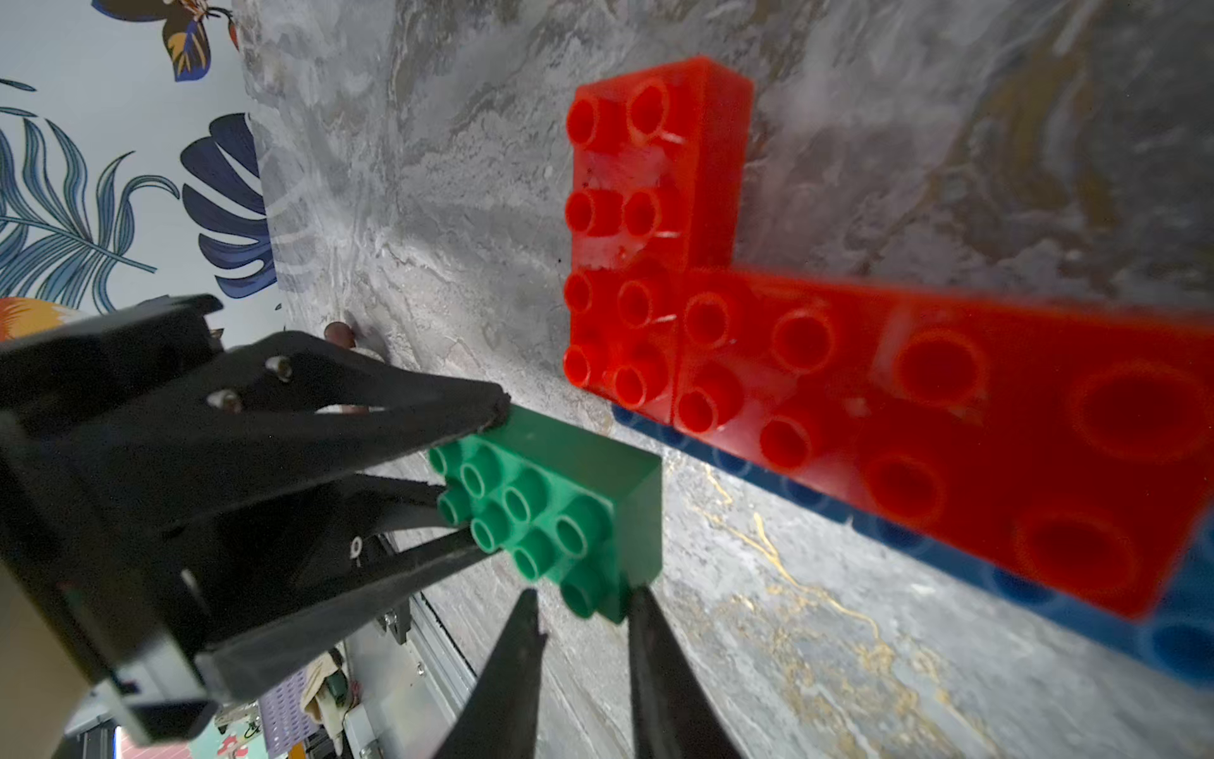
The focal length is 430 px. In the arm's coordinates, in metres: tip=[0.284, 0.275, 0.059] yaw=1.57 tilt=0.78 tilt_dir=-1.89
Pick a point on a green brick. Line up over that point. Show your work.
Green brick: at (558, 494)
Where the gripper would land: (600, 606)
Gap right in the picture ≈ -0.013 m
Gap up in the picture ≈ 0.022 m
Picture right, in the arm's axes = (cos(yaw), sin(yaw)) = (cos(1.57), sin(1.57)) = (0.001, 1.000)
Picture up, in the arm's axes = (-sin(yaw), cos(yaw)) = (-1.000, 0.001)
Move = gap right × picture right + gap up × picture up = -0.013 × (0.001, 1.000) + 0.022 × (-1.000, 0.001) = (-0.022, -0.013) m
Goal = tip + move = (0.284, 0.275) + (-0.022, -0.013) = (0.262, 0.262) m
Distance to move = √((-0.022)² + (-0.013)²) = 0.026 m
Lined up before the move (within 0.02 m)? 0.026 ≥ 0.02, so no
